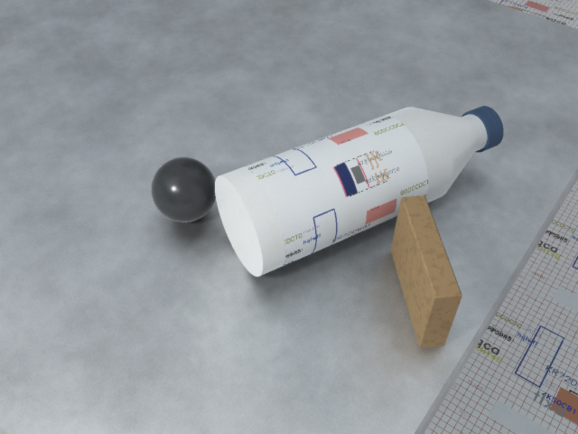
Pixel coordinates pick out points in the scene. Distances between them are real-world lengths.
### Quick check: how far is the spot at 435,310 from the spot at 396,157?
approximately 10.0 cm

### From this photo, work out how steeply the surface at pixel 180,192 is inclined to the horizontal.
approximately 50 deg

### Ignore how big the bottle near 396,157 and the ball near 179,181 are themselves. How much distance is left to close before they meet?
approximately 0.6 cm

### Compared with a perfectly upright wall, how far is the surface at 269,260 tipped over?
approximately 1 deg

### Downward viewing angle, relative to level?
approximately 47 deg

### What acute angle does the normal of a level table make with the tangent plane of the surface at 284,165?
approximately 82 deg

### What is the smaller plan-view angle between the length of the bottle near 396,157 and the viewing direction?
approximately 60 deg

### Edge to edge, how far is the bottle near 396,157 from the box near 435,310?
approximately 0.8 cm

